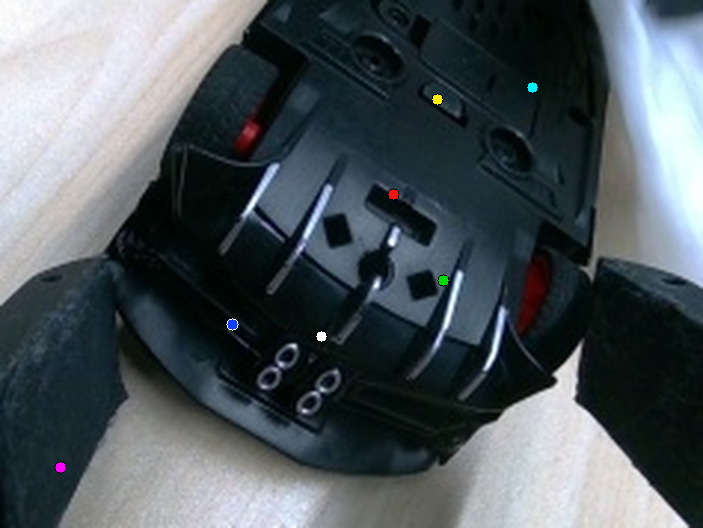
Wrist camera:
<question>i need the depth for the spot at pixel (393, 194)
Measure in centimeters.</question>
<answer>8.6 centimetres</answer>
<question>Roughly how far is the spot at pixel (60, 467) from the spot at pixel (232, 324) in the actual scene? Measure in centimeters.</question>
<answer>2.9 centimetres</answer>
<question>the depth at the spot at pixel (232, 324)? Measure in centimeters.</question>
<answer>8.8 centimetres</answer>
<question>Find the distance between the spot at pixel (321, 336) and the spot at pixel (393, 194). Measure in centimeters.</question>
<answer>2.1 centimetres</answer>
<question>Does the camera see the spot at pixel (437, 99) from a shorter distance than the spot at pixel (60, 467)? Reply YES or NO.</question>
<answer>NO</answer>
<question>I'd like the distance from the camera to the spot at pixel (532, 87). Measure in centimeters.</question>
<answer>10.8 centimetres</answer>
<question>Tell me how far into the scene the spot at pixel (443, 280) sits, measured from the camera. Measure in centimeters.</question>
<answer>8.6 centimetres</answer>
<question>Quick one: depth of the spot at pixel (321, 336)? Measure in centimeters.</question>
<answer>8.3 centimetres</answer>
